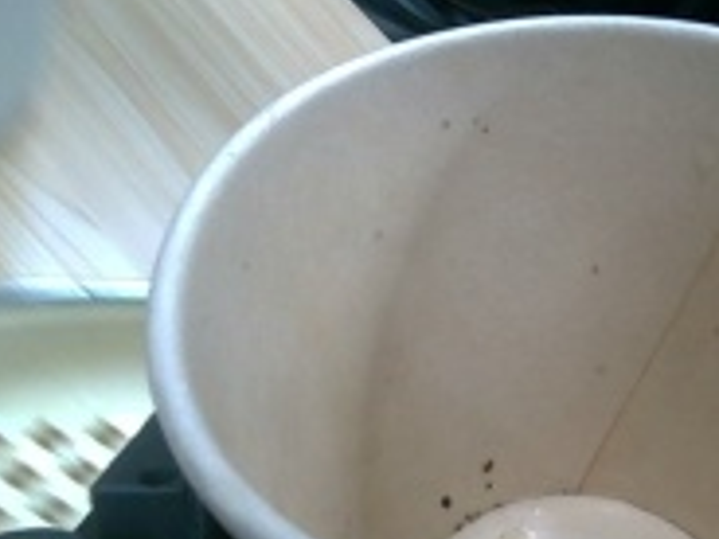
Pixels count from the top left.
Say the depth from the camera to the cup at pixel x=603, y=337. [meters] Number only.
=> 0.131
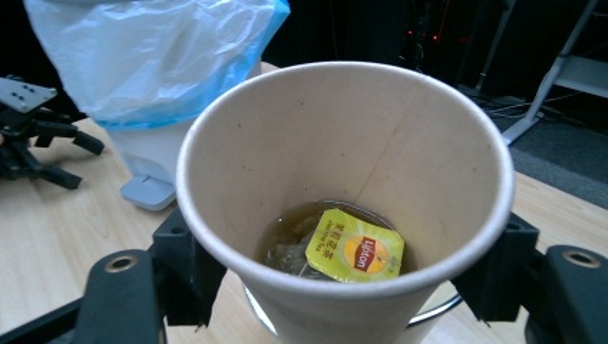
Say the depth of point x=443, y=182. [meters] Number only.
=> 0.090
